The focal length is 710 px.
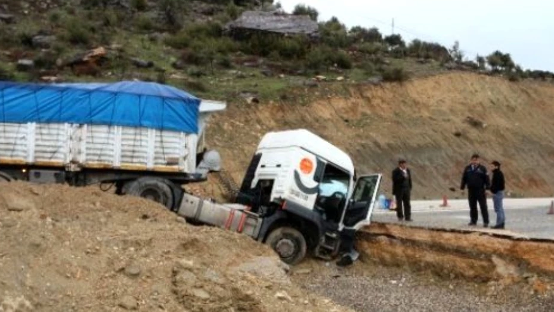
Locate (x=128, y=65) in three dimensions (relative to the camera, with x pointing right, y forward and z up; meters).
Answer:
(-6.29, 30.37, 3.84)

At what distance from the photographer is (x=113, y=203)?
11.4 metres

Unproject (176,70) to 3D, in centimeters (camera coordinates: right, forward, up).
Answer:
(-441, 3127, 373)

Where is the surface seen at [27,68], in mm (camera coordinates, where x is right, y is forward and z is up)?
(-10017, 28984, 3500)

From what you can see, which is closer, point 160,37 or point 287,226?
point 287,226

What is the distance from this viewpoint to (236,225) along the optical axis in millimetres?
12985

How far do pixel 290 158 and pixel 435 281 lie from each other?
3.45 metres

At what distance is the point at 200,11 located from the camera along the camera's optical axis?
4336cm

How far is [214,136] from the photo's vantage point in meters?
26.6

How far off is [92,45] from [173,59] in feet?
12.2

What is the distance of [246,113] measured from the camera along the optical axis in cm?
2879

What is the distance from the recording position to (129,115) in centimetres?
1401

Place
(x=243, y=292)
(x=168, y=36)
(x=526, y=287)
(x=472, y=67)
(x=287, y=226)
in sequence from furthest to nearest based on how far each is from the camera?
(x=472, y=67)
(x=168, y=36)
(x=287, y=226)
(x=526, y=287)
(x=243, y=292)

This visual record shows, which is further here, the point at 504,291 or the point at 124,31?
the point at 124,31

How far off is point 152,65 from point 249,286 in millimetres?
24829

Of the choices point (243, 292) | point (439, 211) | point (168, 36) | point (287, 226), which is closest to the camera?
point (243, 292)

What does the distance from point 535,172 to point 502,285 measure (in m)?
27.6

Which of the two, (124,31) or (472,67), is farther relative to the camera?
(472,67)

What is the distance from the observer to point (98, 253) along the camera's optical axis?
7173mm

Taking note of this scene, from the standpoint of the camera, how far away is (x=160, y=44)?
117 feet

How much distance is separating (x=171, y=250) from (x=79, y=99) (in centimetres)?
643

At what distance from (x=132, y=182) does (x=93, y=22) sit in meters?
25.1

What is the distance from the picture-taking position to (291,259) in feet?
43.5
